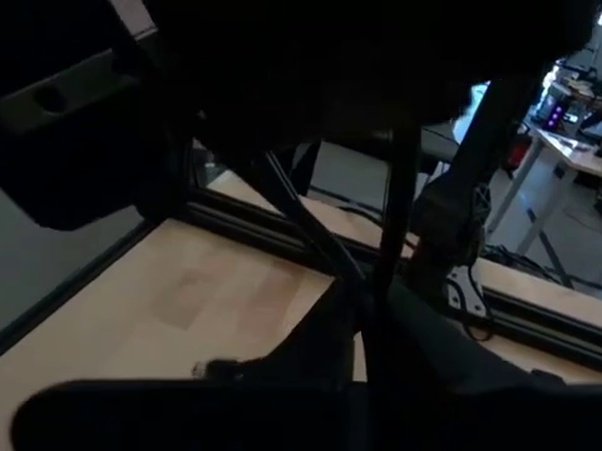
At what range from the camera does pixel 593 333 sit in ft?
1.748

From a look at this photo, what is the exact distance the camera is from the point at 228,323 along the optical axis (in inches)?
16.95

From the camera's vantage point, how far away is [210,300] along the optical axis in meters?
0.453

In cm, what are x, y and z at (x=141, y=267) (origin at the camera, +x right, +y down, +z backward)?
(-18.1, 4.8, -47.2)

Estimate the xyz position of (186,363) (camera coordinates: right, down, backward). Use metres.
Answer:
(-0.105, 0.128, -0.381)

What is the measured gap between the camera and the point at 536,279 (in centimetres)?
63.0

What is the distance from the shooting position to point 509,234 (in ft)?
9.099

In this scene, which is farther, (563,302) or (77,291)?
(563,302)

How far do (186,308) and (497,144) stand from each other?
14.66 inches

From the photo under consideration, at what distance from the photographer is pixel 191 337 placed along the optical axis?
1.331 ft

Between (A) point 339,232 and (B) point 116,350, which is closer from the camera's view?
(B) point 116,350

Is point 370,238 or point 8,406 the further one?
point 370,238

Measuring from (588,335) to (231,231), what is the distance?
0.509m

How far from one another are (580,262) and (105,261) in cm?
320.3

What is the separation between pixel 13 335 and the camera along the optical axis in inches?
14.59

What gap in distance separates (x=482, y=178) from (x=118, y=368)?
0.407 metres

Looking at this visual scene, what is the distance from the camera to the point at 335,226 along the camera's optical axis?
624 millimetres

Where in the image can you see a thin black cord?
(393, 188)
